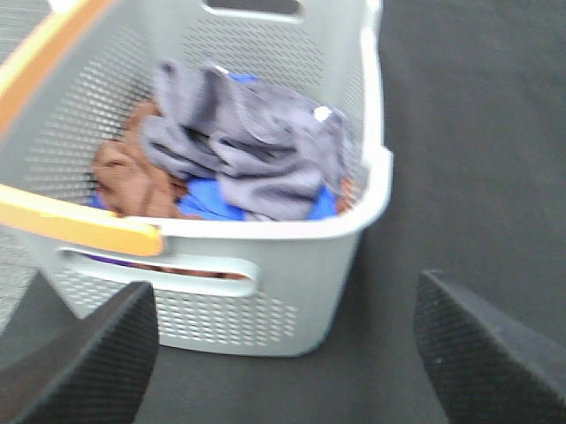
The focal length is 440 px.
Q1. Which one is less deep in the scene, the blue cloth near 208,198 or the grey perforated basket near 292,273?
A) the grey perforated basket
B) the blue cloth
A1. A) the grey perforated basket

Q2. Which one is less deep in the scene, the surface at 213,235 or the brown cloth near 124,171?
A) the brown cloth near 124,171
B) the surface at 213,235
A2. B) the surface at 213,235

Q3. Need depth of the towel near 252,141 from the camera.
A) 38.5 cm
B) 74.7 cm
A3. A) 38.5 cm

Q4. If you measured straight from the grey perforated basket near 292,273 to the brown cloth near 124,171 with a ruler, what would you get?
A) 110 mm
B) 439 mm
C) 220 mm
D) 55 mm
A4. C) 220 mm

